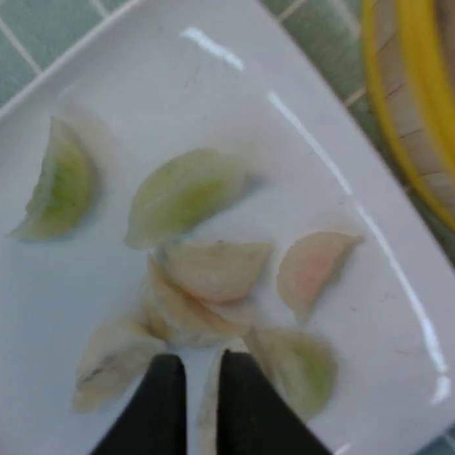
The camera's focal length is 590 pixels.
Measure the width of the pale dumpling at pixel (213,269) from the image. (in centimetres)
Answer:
3.0cm
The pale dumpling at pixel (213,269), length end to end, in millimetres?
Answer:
46mm
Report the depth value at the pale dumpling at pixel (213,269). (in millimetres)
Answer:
287mm
